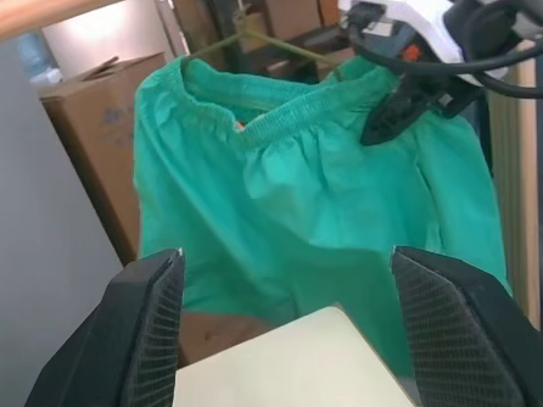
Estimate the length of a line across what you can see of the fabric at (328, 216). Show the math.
Physical size ≈ 31.0 cm
Edges: (142, 218), (497, 216)
Size in the image = √((497 − 142)² + (218 − 216)²) = 355 px
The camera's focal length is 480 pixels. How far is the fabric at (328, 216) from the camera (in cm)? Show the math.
Distance = focal length × physical size ÷ size in the image = 480 × 31.0 ÷ 355 = 41.9 cm
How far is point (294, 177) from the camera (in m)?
0.38
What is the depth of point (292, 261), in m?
0.46
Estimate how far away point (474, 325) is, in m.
0.07
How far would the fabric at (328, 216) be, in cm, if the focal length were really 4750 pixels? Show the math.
Distance = focal length × physical size ÷ size in the image = 4750 × 31.0 ÷ 355 = 414.8 cm
